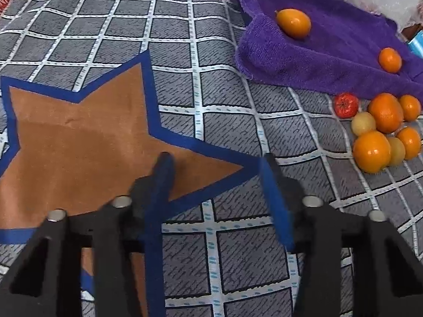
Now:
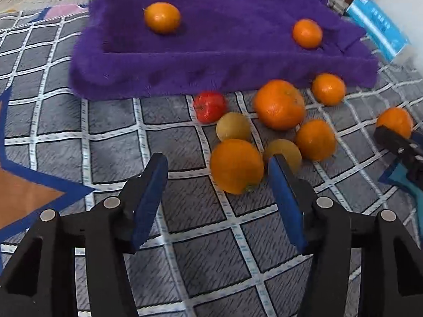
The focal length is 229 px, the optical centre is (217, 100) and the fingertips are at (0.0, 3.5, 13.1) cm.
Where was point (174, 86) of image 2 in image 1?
[319, 84]
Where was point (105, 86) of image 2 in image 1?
[268, 72]
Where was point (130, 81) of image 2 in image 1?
[290, 72]
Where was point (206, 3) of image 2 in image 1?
[313, 17]
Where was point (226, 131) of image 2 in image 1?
[363, 125]
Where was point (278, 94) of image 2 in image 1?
[390, 104]
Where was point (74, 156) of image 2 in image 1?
[247, 131]
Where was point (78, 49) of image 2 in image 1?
[252, 31]
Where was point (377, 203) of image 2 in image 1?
out of view
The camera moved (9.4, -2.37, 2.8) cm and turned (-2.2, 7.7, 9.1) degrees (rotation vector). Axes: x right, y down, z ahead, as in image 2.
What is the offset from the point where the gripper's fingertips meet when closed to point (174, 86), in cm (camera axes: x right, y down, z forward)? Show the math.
Same point in image 1: (319, 84)
Lens distortion: too large to triangulate
Depth by eye ≈ 16.7 cm
Right of the camera = (x - centre x) · depth / focal length = (174 - 217) · 16.7 / 229 = -3.1 cm
Down from the camera = (y - centre y) · depth / focal length = (86 - 100) · 16.7 / 229 = -1.0 cm
Offset = (right, down, depth) - fingertips = (-3.1, -1.0, 16.7) - (0.0, 3.5, 13.1) = (-3.1, -4.5, 3.6) cm
Between the fingers? no
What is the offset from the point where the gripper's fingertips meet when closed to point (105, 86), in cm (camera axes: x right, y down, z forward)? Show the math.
Same point in image 1: (268, 72)
Lens distortion: too large to triangulate
Depth by eye ≈ 14.9 cm
Right of the camera ≈ -8.0 cm
Down from the camera ≈ -1.0 cm
Offset = (right, down, depth) - fingertips = (-8.0, -1.0, 14.9) - (0.0, 3.5, 13.1) = (-8.0, -4.5, 1.8) cm
Between the fingers? no
